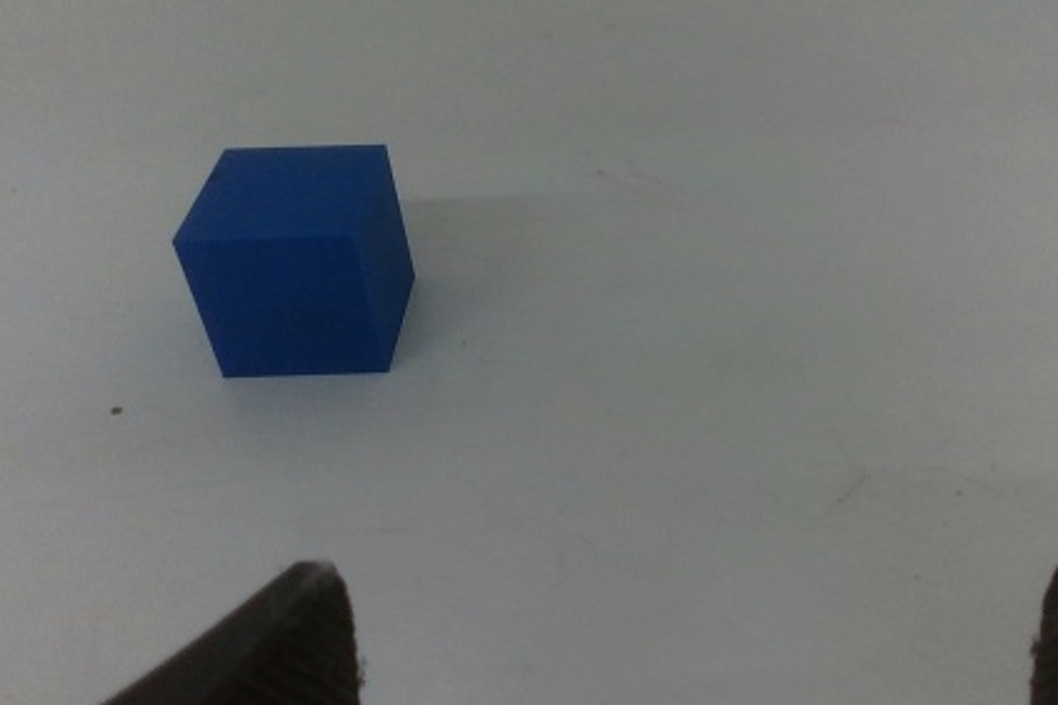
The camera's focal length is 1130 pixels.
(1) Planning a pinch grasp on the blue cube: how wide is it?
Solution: 2.8 inches
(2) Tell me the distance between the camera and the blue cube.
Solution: 12.6 inches
